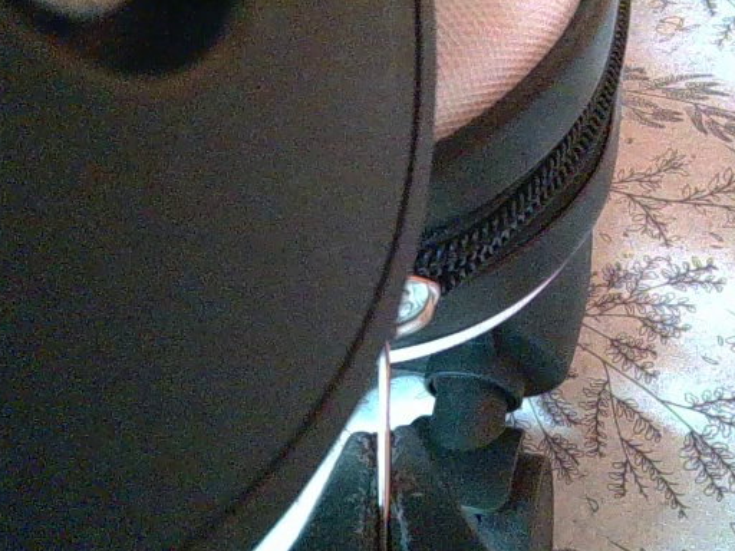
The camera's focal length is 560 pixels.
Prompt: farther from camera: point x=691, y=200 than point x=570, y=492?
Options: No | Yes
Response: Yes

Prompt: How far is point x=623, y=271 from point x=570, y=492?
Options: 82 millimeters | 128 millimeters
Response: 82 millimeters

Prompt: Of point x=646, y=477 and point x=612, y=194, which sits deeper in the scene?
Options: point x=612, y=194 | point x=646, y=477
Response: point x=612, y=194

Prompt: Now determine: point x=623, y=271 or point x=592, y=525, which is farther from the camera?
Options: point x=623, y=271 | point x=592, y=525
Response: point x=623, y=271

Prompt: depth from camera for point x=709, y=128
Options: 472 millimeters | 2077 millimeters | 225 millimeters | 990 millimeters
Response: 225 millimeters

